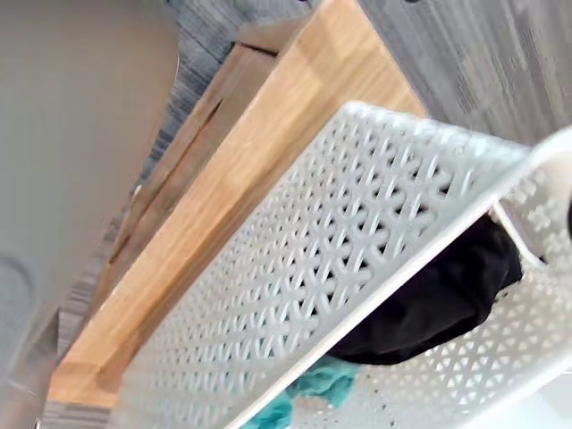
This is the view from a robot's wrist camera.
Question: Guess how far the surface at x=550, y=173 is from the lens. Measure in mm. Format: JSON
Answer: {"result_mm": 122}

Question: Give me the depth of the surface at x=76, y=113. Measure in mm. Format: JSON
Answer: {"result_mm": 80}

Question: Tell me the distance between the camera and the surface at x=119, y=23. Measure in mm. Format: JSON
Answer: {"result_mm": 83}

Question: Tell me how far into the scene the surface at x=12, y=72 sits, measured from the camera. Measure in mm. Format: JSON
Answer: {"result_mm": 70}

